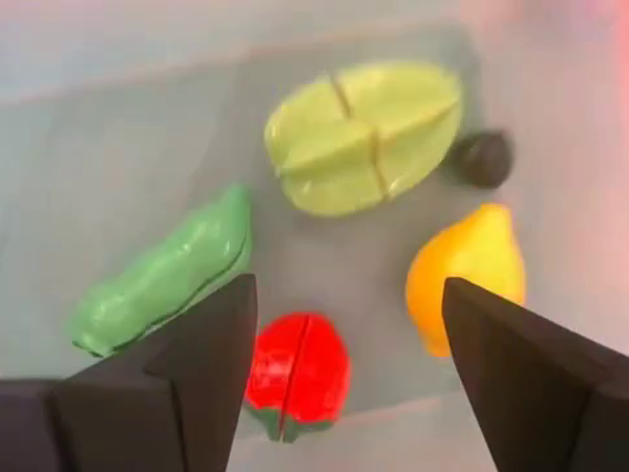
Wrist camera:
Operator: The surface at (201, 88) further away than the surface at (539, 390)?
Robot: Yep.
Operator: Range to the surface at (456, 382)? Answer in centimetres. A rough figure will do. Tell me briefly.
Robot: 19 cm from the camera.
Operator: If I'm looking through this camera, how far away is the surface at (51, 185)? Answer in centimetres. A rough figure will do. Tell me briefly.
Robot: Estimated at 17 cm.
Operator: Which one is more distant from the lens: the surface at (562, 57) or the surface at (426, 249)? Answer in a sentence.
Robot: It's the surface at (562, 57).
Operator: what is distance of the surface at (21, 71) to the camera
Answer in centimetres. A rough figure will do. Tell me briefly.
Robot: 17 cm from the camera.
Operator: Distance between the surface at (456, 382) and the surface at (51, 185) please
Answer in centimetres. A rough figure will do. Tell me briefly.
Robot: ~19 cm
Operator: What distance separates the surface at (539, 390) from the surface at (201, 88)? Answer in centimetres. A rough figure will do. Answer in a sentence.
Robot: It comes to 16 cm.
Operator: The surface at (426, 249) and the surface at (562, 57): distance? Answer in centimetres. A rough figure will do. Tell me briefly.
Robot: Looks like 11 cm.
